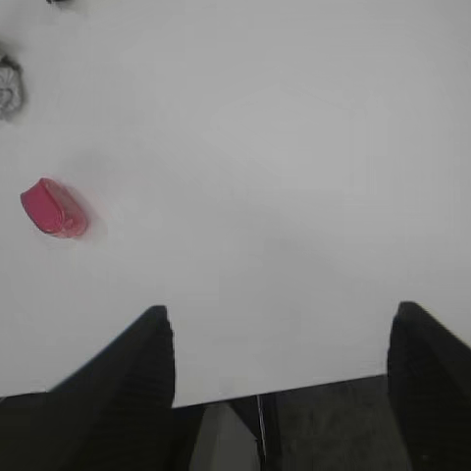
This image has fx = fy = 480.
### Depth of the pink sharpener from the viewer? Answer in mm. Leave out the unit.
292

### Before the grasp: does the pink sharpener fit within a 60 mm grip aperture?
yep

